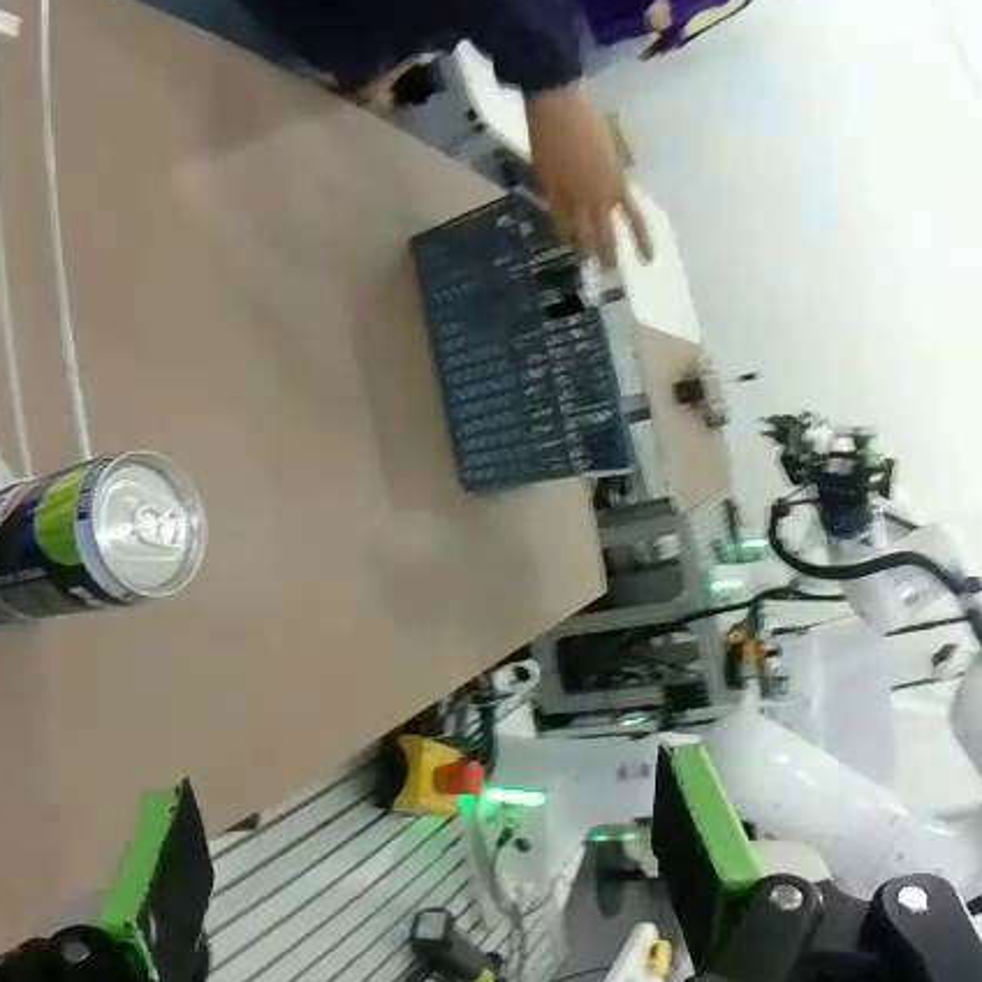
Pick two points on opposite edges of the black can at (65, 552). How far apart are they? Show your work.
Physical span ≈ 5.2 cm
Opposite edges: (50, 476), (77, 613)
Span in the image = √((77 − 50)² + (613 − 476)²) = 140 px
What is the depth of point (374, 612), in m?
0.676
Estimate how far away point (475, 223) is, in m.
0.803
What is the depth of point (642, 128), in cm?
432.6
